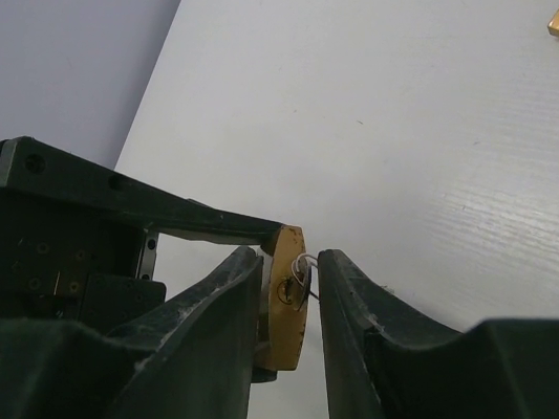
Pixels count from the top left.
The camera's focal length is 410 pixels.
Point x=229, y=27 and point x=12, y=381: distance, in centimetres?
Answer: They're about 61 cm apart.
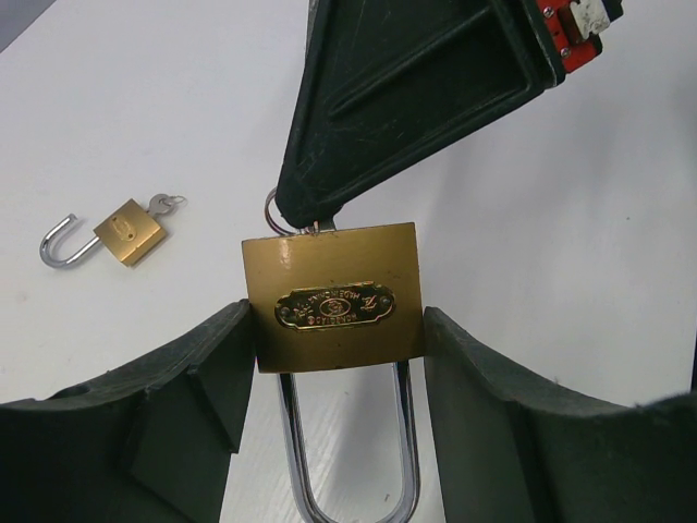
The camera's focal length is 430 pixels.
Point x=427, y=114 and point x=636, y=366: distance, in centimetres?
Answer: They're about 23 cm apart.
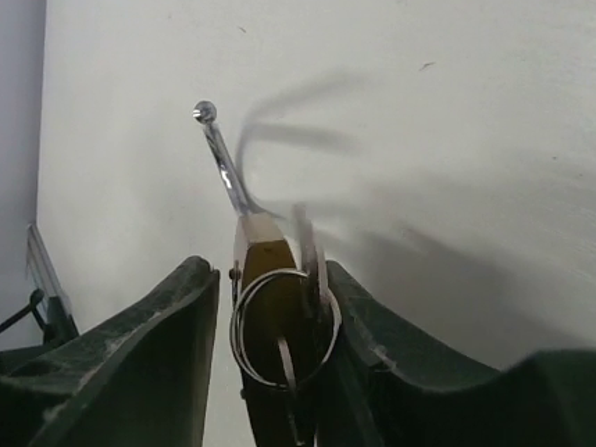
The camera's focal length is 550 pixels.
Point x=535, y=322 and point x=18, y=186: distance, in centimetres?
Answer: They're about 73 cm apart.
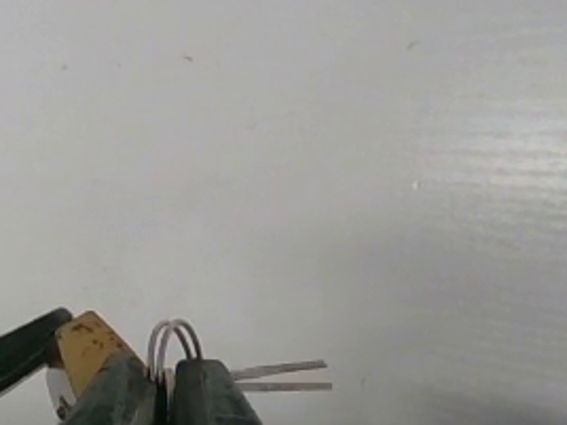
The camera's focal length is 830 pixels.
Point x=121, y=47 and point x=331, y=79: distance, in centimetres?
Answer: They're about 12 cm apart.
